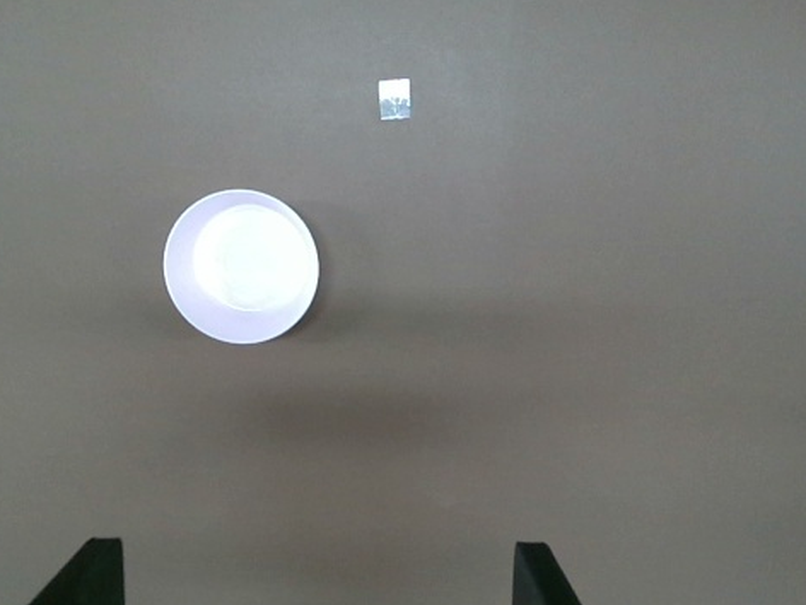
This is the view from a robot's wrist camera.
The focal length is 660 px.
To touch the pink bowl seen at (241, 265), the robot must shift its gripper 92mm to the left, 59mm up and 390mm forward.
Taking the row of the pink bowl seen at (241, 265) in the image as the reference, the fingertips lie below it.
